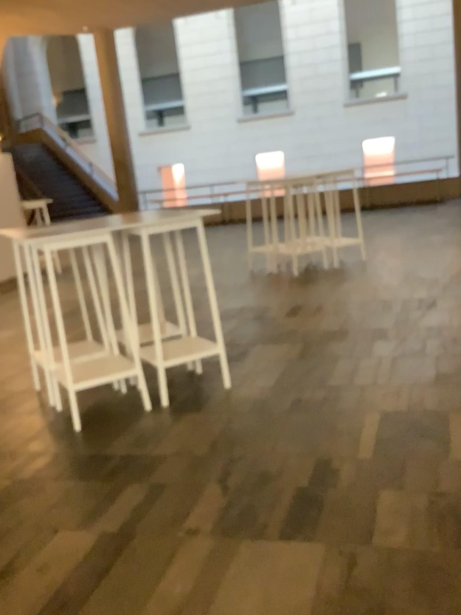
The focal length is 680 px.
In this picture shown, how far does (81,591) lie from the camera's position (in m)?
2.47

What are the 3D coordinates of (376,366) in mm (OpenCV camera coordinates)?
(969, 391, 4543)

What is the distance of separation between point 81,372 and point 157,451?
1035 mm

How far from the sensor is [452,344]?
15.6 ft

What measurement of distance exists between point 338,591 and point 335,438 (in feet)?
4.17

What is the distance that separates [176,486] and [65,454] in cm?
83

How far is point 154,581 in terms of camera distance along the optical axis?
2482mm

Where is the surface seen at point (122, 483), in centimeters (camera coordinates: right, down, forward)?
(-53, 86, 331)

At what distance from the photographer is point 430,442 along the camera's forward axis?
11.0 feet

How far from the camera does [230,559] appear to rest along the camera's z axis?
8.43 feet

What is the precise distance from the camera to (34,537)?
2.89 metres

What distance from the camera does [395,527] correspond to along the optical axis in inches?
104

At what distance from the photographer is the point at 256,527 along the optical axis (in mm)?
2778

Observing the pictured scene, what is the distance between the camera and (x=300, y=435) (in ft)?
11.9

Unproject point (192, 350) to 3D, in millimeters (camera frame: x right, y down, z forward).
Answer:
(-253, 288, 4568)
